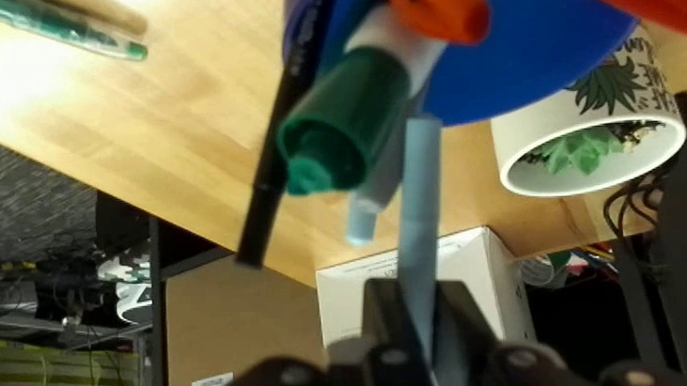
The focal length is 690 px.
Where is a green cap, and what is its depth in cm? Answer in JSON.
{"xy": [335, 130], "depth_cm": 11.5}
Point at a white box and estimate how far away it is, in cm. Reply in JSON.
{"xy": [477, 263], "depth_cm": 55.1}
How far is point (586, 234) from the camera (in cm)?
59.4
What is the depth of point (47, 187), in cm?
264.5
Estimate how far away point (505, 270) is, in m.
0.579
